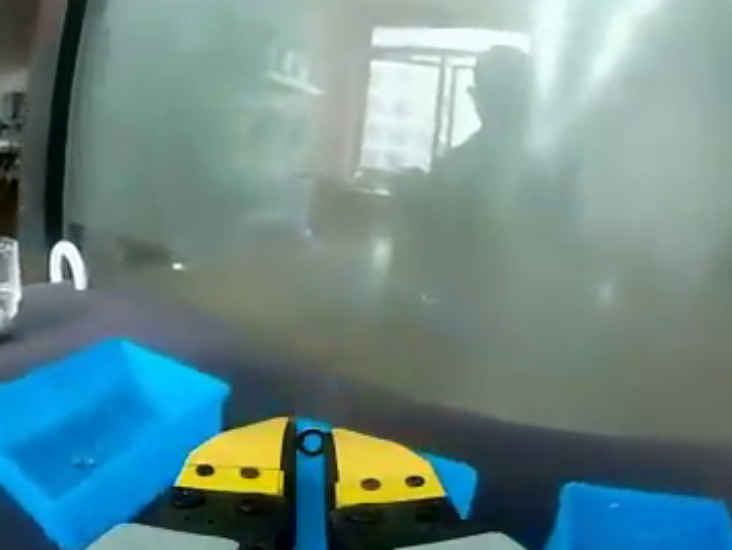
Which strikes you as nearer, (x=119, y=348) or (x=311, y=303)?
(x=119, y=348)

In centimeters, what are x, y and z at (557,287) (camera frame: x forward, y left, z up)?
(36.2, -17.1, -1.5)

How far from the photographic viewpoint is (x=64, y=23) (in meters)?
0.47

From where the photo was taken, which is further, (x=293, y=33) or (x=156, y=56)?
(x=156, y=56)

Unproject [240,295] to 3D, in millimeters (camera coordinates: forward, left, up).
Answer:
(497, 147, -26)

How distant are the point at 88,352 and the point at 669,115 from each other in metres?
0.51

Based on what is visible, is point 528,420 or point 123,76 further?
point 123,76

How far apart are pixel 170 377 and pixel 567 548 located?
286 mm

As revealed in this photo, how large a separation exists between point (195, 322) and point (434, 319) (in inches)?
11.09

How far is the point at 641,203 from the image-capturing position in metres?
0.32

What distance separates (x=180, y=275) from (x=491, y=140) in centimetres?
40.9

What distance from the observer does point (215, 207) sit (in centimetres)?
48.2

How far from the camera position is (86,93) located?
536mm

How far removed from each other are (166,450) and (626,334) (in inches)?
14.86

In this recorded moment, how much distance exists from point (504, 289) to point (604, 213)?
0.11m

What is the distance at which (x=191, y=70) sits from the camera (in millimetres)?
453

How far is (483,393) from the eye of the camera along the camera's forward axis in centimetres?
40.9

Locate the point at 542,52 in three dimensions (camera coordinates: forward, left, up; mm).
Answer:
(317, -159, 186)

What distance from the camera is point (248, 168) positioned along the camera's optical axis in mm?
453

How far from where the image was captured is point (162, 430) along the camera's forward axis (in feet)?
0.72

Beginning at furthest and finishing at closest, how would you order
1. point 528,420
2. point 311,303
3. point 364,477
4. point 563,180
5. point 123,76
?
1. point 123,76
2. point 311,303
3. point 528,420
4. point 563,180
5. point 364,477

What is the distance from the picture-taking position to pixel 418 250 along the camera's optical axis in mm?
403

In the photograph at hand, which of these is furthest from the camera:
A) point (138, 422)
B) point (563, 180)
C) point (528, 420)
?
point (528, 420)
